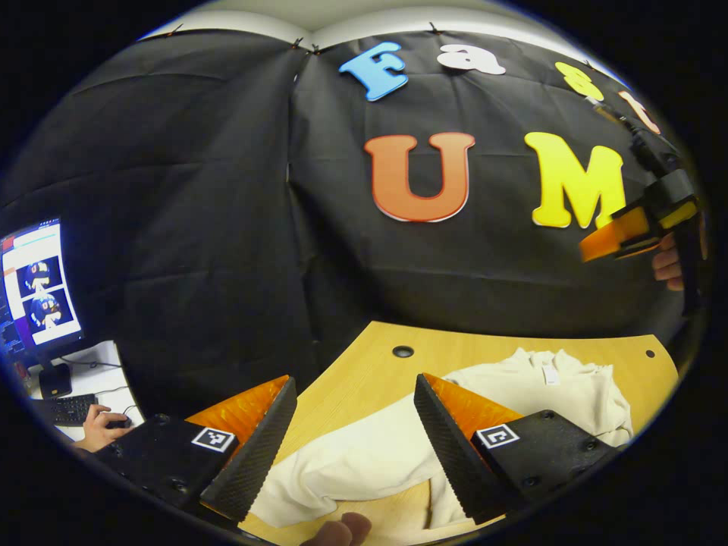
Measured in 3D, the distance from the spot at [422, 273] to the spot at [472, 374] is 0.33 meters.
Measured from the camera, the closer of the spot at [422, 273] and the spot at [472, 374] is the spot at [472, 374].
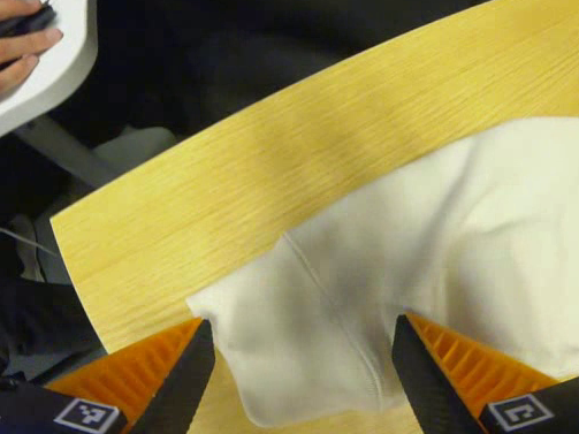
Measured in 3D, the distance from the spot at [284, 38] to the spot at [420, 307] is 0.76 meters.
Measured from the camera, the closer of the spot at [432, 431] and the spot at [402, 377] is the spot at [432, 431].
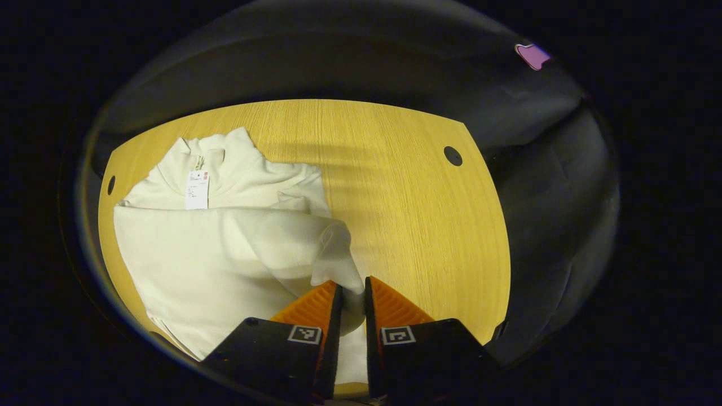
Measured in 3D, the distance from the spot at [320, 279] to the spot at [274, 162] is 0.19 meters.
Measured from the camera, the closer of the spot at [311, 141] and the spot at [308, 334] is the spot at [308, 334].
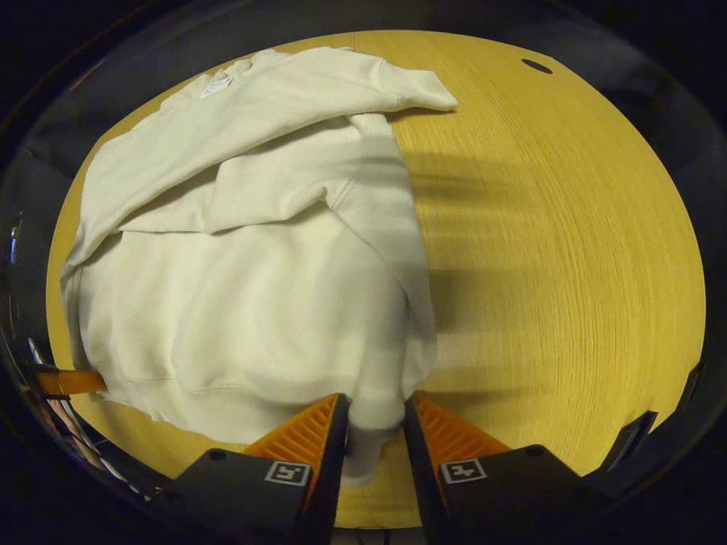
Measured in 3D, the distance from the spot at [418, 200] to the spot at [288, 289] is 0.10 meters.
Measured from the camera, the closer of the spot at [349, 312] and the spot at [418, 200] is the spot at [349, 312].
